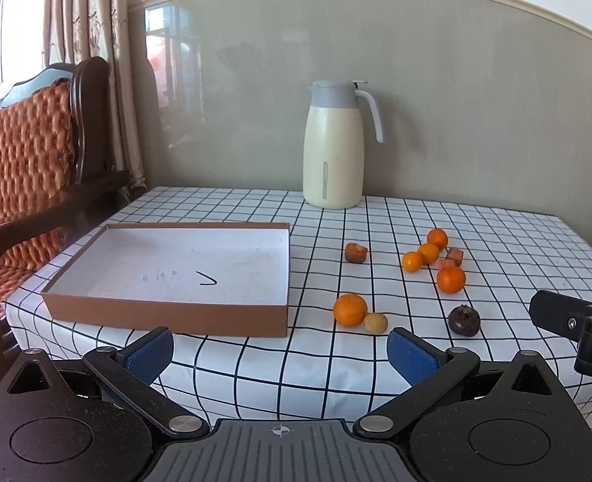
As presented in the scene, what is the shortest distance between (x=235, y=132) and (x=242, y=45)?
231mm

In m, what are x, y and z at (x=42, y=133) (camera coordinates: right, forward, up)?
(-0.689, 0.659, 0.304)

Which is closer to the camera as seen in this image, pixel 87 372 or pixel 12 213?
pixel 87 372

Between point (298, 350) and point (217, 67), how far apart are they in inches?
28.07

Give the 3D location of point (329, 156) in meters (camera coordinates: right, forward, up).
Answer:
(0.070, 0.647, 0.171)

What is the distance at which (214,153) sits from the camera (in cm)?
83.3

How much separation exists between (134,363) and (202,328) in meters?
0.26

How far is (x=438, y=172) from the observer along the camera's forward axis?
2.465 ft

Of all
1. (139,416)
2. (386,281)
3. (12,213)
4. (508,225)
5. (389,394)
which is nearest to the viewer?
(139,416)

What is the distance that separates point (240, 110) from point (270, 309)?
23.83 inches

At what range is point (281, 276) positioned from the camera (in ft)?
1.52

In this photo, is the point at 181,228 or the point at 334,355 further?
the point at 181,228

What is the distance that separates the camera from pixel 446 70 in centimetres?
64.4

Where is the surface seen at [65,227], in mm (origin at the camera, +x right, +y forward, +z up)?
(-589, 685, 41)

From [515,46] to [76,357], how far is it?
3.592 ft

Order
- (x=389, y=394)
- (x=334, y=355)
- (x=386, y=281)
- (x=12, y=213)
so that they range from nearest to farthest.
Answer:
(x=389, y=394) < (x=334, y=355) < (x=386, y=281) < (x=12, y=213)

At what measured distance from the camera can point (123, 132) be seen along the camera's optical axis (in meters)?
0.79

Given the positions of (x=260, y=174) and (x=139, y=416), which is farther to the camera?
(x=260, y=174)

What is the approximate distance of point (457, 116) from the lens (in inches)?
26.98

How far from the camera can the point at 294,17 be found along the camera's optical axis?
2.136 ft

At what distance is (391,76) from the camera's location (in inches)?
26.70

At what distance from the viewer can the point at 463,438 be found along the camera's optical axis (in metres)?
0.05

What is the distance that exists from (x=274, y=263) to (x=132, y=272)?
225 millimetres
